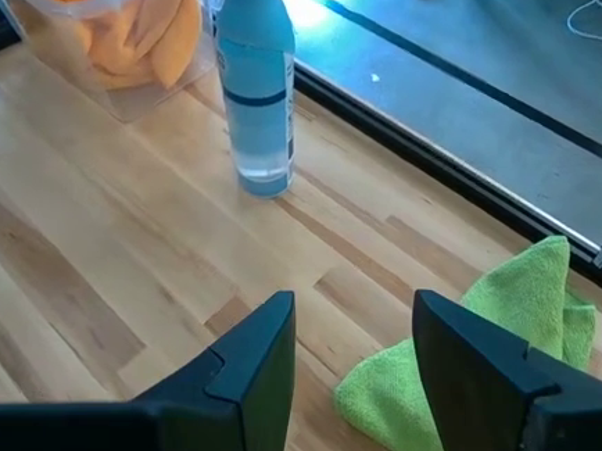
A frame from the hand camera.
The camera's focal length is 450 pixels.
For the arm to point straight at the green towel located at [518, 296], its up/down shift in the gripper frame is 5 inches down.
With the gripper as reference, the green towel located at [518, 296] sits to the right.
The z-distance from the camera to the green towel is 15 inches.
